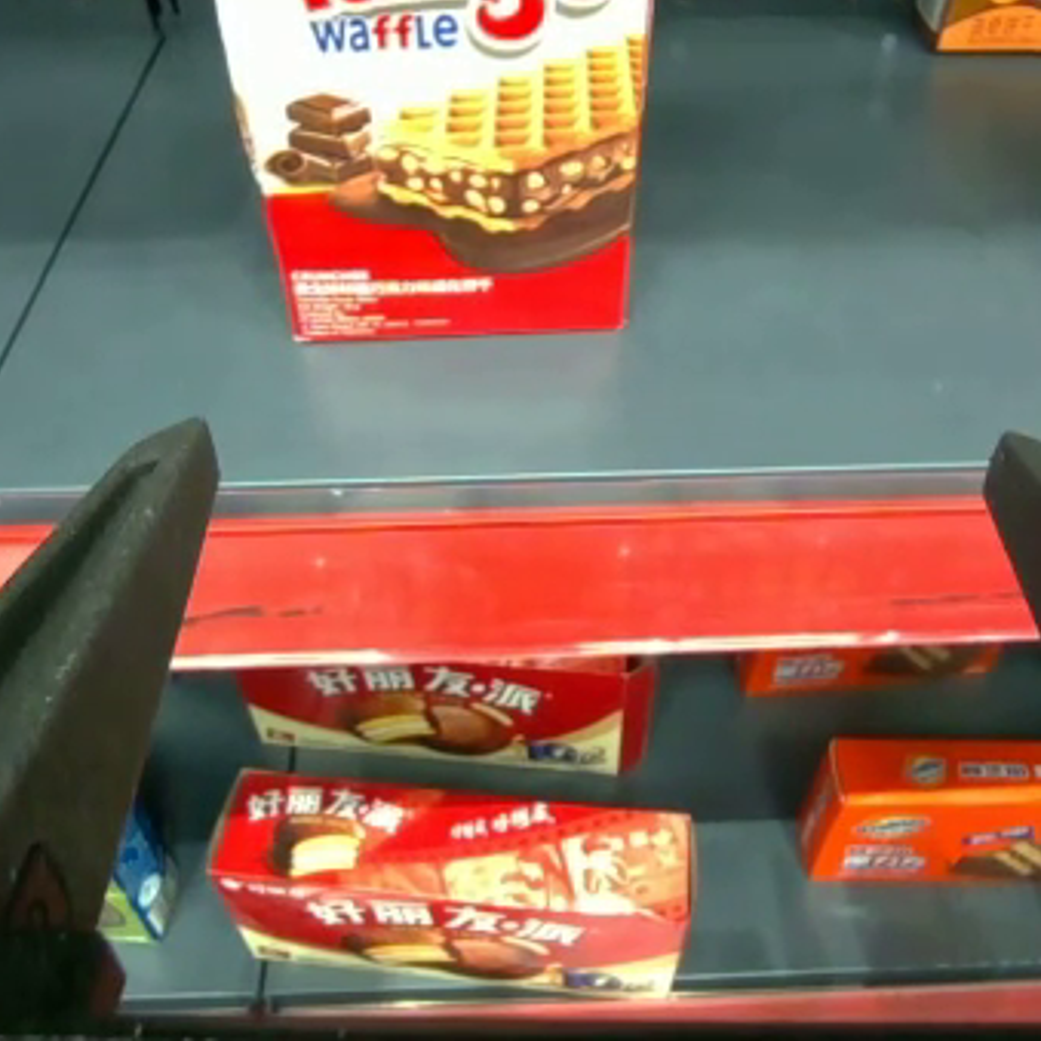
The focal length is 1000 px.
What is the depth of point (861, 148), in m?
0.357
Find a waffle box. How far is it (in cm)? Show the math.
Pixel: (492, 888)
Edge pixels: (214, 861), (687, 909)
Size in pixels = √((687 - 214)² + (909 - 861)²) = 475 px
Real size ≈ 22.4 cm
Depth = focal length · real size / size in pixels = 1000 · 22.4 / 475 = 47.2 cm
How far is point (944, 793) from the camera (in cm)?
51.9
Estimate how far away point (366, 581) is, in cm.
23.9
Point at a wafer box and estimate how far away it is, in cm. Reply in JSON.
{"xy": [928, 812], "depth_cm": 52.4}
